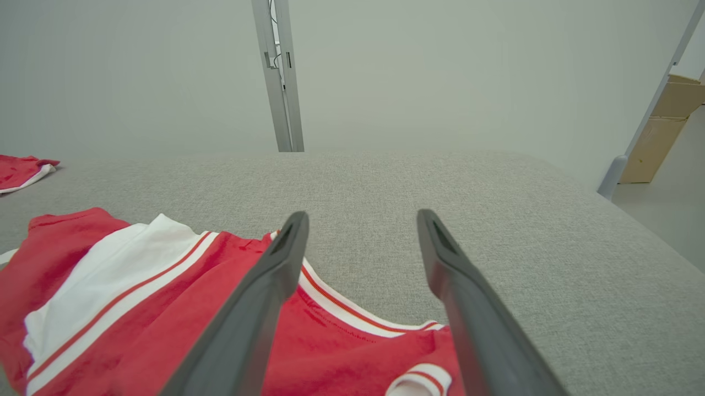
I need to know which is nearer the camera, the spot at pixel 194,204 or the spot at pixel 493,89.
The spot at pixel 194,204
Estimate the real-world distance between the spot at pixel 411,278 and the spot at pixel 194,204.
Approximately 26.2 cm
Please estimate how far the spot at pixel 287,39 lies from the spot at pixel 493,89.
Approximately 53.0 cm
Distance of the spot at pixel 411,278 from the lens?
Approximately 23.7 cm
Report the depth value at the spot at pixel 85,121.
Approximately 74.9 cm
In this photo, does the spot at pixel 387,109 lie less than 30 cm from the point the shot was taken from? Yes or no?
No
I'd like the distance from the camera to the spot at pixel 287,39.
Approximately 64.6 cm
